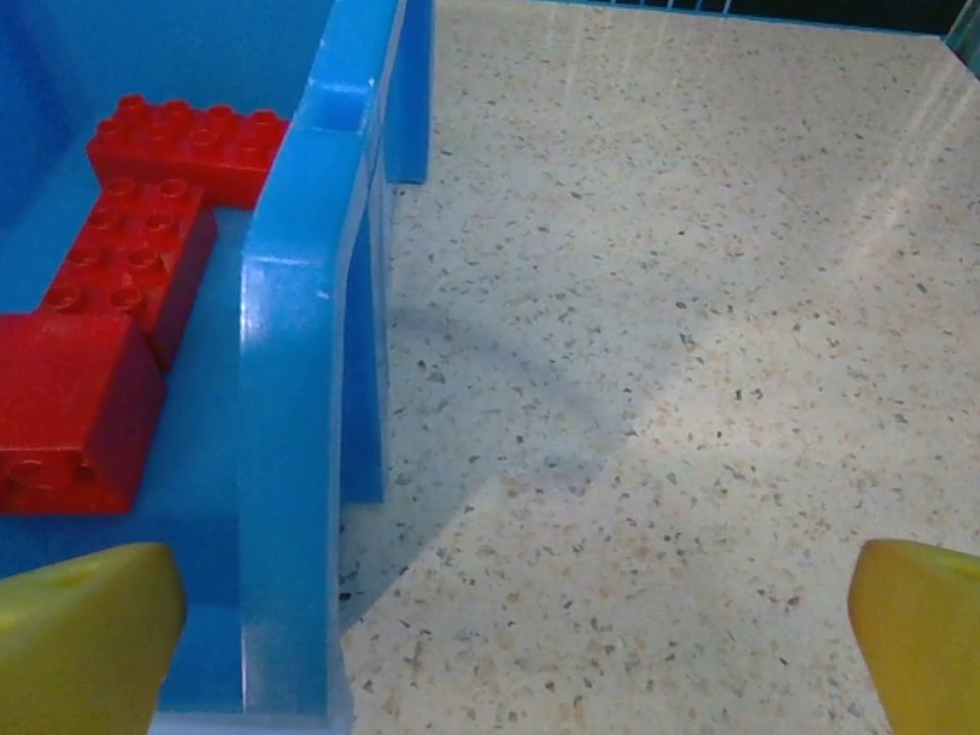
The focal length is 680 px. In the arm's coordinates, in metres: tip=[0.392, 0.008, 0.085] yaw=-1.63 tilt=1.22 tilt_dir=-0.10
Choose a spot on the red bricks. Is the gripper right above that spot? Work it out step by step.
Red bricks: at (106, 304)
Going straight down, the gripper lands at: (478, 718)
Offset right in the picture ~ -0.098 m
Offset up in the picture ~ 0.080 m
Picture right, in the arm's axes = (cos(yaw), sin(yaw)) = (cos(-1.63), sin(-1.63)) = (-0.059, -0.998)
Picture up, in the arm's axes = (-sin(yaw), cos(yaw)) = (0.998, -0.059)
Move = offset right * picture right + offset up * picture up = -0.098 * (-0.059, -0.998) + 0.080 * (0.998, -0.059) = (0.086, 0.093) m
Goal = tip + move = (0.392, 0.008) + (0.086, 0.093) = (0.478, 0.101) m
Length of the move = sqrt(0.086**2 + 0.093**2) = 0.127 m
Lined up (within 0.02 m)? 0.127 >= 0.02, so no
